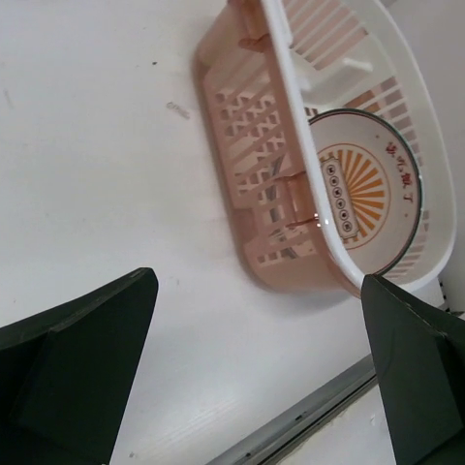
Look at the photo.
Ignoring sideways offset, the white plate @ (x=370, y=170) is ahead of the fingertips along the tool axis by 0.240 m.
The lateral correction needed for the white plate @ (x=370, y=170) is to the right.
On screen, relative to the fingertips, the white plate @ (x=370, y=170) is higher.
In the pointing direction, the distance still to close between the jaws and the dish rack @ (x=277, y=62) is 0.258 m.
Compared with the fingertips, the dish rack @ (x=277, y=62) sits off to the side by 0.009 m to the right.
